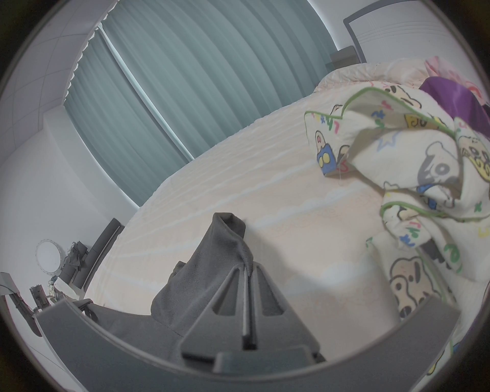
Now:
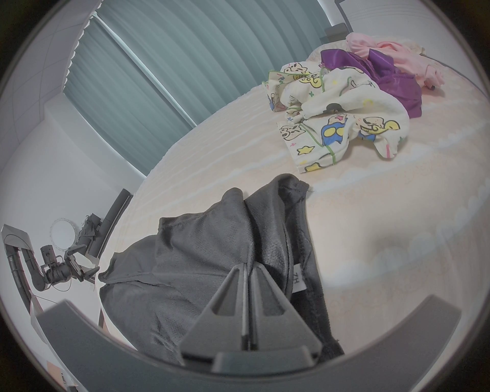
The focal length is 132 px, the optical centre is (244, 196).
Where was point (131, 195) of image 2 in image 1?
[122, 226]
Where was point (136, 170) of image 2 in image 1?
[129, 199]
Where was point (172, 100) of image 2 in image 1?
[167, 128]
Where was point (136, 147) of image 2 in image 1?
[129, 175]
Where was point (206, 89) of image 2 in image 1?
[204, 118]
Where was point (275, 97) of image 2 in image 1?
[347, 154]
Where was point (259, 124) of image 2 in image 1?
[302, 210]
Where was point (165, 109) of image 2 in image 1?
[160, 138]
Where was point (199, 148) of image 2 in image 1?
[185, 211]
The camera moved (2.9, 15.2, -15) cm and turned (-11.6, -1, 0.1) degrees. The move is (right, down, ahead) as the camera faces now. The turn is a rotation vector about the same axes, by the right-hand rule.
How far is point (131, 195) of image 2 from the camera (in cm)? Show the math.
In image 1: (122, 226)
Lens distortion: too large to triangulate
Depth: about 181.0 cm
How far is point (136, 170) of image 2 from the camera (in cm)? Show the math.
In image 1: (129, 199)
Lens distortion: too large to triangulate
Depth: about 196.0 cm
